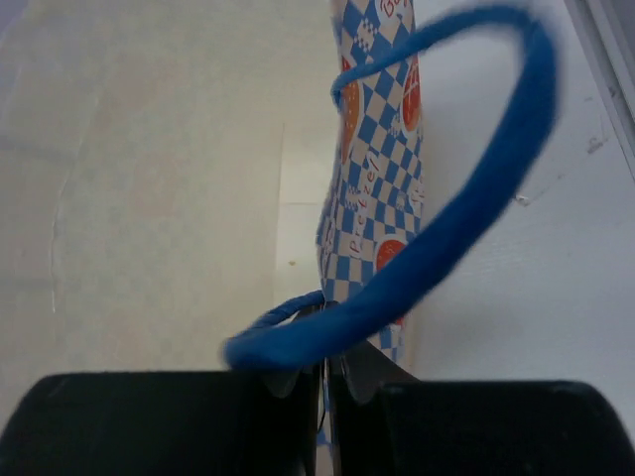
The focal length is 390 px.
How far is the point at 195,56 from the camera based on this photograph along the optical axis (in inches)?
19.57

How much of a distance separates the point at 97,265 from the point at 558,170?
554 mm

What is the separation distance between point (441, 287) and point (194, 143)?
340 millimetres

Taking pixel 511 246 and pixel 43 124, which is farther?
pixel 43 124

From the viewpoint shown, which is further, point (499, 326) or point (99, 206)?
point (99, 206)

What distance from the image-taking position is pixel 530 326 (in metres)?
0.34

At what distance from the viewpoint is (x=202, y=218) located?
471 millimetres

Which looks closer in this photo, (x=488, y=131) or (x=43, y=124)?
(x=488, y=131)

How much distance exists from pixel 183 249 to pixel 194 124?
158mm

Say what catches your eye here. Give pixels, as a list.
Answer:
- blue handle (477, 214)

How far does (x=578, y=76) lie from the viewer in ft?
1.12

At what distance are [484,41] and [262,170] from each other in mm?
263

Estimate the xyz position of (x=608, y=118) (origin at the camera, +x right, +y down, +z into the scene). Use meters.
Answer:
(0.245, -0.109, 0.333)

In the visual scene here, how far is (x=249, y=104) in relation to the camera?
46.3 cm

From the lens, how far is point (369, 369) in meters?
0.08

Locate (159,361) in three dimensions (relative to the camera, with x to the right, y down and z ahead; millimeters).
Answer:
(-201, 142, 468)

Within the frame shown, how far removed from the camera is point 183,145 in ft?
1.61

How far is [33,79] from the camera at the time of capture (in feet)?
1.63
